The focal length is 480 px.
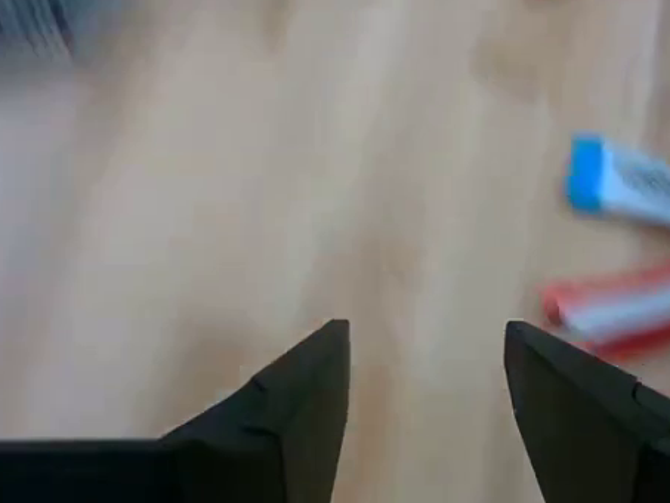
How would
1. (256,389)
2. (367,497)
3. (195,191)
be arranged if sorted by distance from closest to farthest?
(256,389), (367,497), (195,191)

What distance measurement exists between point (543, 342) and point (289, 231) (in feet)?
0.415

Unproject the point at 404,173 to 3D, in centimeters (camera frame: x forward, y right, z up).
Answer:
(20.5, 3.0, 3.3)

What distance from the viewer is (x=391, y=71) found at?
0.215m

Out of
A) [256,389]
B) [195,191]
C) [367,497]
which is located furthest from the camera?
[195,191]

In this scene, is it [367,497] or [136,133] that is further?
[136,133]

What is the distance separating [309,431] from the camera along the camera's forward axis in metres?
0.071

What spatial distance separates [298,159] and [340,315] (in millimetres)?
68

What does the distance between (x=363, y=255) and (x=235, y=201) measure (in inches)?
2.20

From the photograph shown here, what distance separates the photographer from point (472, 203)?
0.204 meters

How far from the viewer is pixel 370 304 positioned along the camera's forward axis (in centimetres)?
19.3

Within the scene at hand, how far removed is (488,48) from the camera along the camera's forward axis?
220mm

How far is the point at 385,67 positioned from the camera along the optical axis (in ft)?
0.706

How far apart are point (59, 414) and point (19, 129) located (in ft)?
0.368

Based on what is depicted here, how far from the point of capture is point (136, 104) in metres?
0.207

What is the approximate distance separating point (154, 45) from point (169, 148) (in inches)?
1.88

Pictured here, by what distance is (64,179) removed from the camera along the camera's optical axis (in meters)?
0.199

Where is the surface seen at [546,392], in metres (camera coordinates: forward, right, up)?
(0.081, 0.037, -0.025)

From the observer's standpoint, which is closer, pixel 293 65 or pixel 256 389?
pixel 256 389

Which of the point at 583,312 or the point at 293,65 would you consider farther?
the point at 293,65

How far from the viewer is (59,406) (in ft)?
0.597

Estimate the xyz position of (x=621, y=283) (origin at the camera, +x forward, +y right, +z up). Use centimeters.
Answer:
(19.2, 12.3, -1.4)

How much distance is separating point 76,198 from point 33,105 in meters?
0.043
